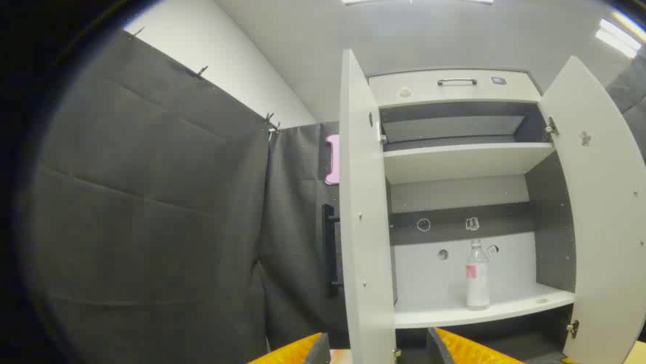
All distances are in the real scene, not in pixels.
How far off is pixel <448, 272> from pixel <532, 177>?
around 483 mm
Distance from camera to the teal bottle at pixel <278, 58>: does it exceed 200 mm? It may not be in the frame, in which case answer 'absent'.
absent
